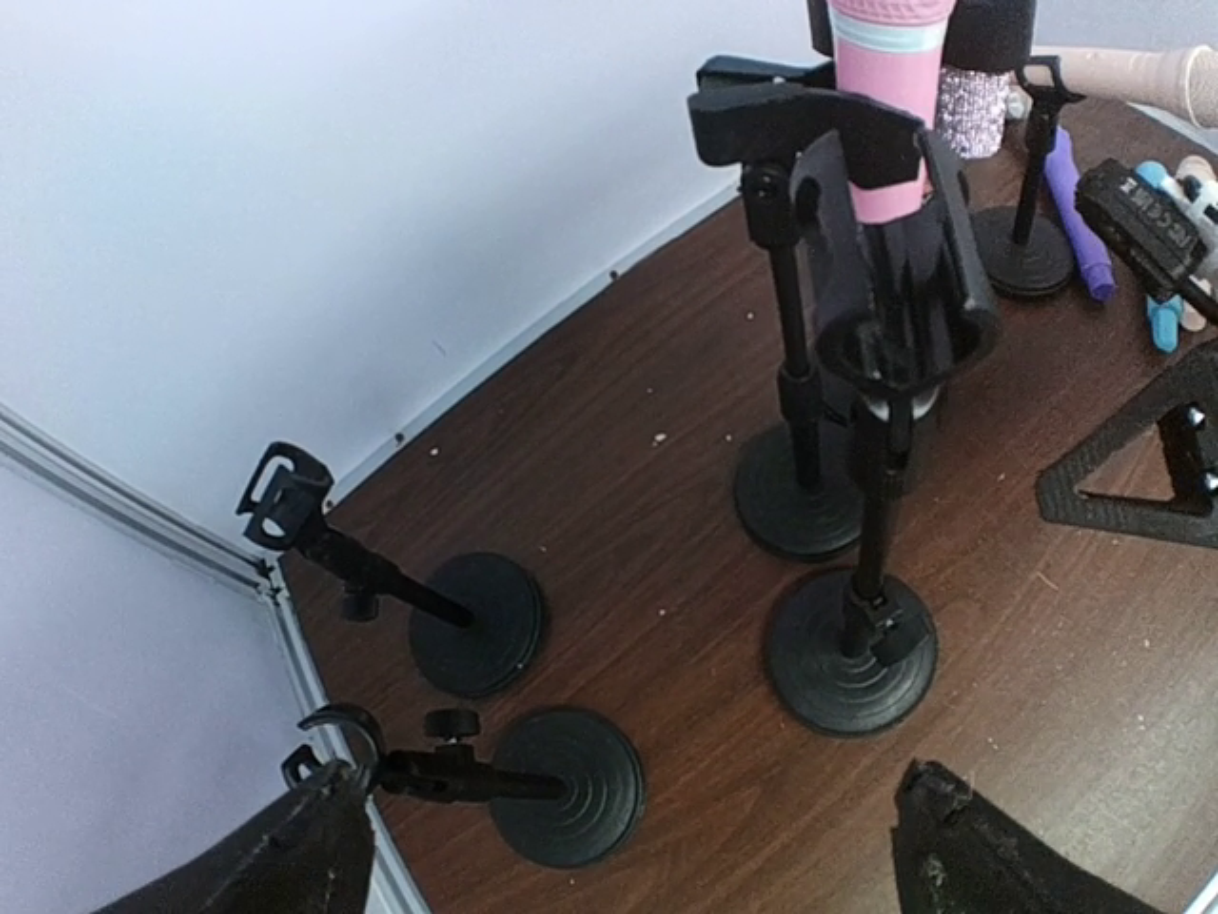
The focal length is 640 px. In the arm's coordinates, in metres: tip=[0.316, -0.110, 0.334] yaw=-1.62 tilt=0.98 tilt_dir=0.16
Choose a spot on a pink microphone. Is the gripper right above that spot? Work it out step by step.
Pink microphone: pixel (885, 39)
Spot straight below the gripper: (783, 807)
Gap right in the picture ≈ 0.081 m
Gap up in the picture ≈ 0.177 m
Picture right, in the arm's axes = (cos(yaw), sin(yaw)) = (cos(-1.62), sin(-1.62)) = (-0.049, -0.999)
Picture up, in the arm's axes = (-sin(yaw), cos(yaw)) = (0.999, -0.049)
Move = gap right × picture right + gap up × picture up = 0.081 × (-0.049, -0.999) + 0.177 × (0.999, -0.049) = (0.173, -0.090) m
New position = tip + move = (0.316, -0.110) + (0.173, -0.090) = (0.489, -0.200) m
Length of the move = √(0.173² + (-0.090)²) = 0.195 m
Lined up (within 0.02 m)? 0.195 ≥ 0.02, so no
